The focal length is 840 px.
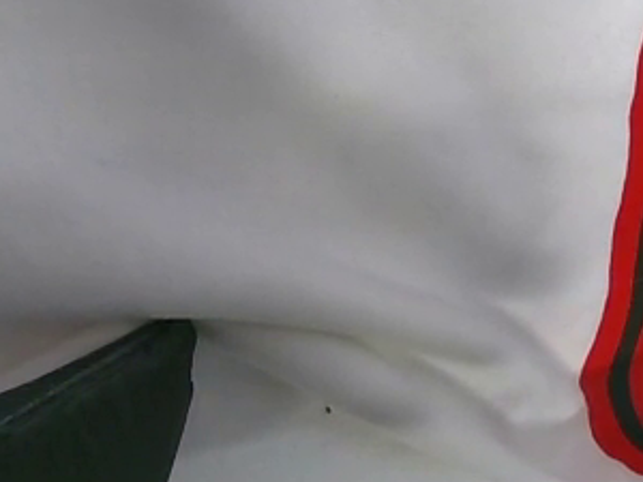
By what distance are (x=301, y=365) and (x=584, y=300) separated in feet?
0.24

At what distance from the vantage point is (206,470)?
0.548ft

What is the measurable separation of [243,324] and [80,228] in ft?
0.12

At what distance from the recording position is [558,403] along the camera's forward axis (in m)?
0.20

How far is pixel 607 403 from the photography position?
0.685 ft

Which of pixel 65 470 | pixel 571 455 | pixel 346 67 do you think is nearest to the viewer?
pixel 65 470

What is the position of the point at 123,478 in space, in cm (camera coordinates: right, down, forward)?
(-2.8, 3.5, 12.8)

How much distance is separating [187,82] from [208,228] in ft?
0.09

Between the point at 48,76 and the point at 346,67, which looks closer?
the point at 48,76

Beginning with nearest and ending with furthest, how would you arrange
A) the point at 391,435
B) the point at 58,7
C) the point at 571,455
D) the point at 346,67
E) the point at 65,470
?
the point at 65,470, the point at 58,7, the point at 346,67, the point at 391,435, the point at 571,455

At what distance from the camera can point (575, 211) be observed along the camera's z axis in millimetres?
190

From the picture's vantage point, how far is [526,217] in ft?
0.60

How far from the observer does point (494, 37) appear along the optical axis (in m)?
0.17

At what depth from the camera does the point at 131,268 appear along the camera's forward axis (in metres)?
0.15

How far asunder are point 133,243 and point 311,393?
1.91 inches

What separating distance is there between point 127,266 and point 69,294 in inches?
0.40

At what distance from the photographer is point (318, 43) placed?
15.4 centimetres

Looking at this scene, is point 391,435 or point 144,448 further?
point 391,435

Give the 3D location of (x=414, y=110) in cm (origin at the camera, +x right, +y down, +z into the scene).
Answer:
(1.9, -2.6, 16.6)

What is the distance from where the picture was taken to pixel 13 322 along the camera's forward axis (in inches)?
5.71

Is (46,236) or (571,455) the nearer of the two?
(46,236)

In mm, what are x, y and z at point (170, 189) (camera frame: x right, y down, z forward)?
(-25, -9, 150)

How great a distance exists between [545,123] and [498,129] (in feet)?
0.04
